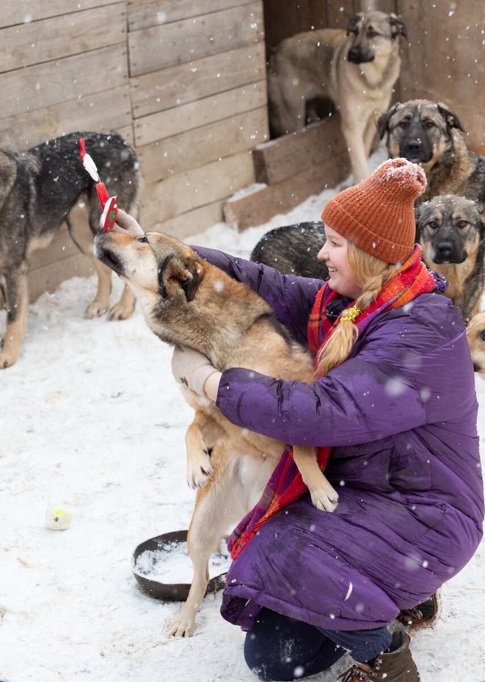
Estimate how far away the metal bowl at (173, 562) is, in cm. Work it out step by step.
Endpoints: (132, 565), (228, 565)
Actual size ≈ 38.5 cm
Size in the image = 228 - 132 = 96 px
Focal length ≈ 790 px
Depth = focal length × actual size / size in the image = 790 × 38.5 / 96 = 316.8 cm
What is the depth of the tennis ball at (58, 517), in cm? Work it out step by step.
Endpoints: (46, 519), (71, 519)
Actual size ≈ 11.6 cm
Size in the image = 71 - 46 = 25 px
Depth = focal length × actual size / size in the image = 790 × 11.6 / 25 = 366.6 cm
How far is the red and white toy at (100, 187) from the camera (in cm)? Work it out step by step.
Endpoints: (83, 138), (109, 231)
Actual size ≈ 35.9 cm
Size in the image = √((109 - 83)² + (231 - 138)²) = 97 px
Depth = focal length × actual size / size in the image = 790 × 35.9 / 97 = 292.4 cm
